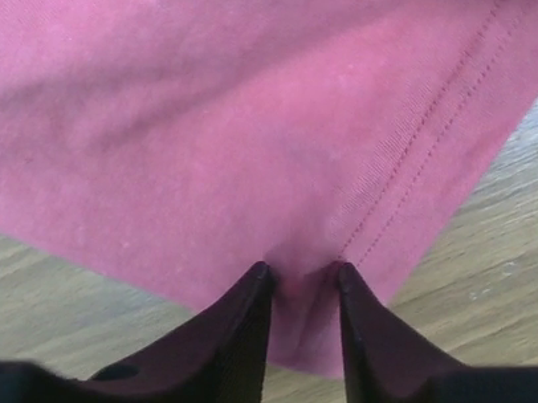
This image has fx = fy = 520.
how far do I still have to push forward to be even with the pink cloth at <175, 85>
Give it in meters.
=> Estimated 0.028 m.
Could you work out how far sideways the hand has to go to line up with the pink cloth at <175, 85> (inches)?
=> For the pink cloth at <175, 85>: 1.2 in to the left.
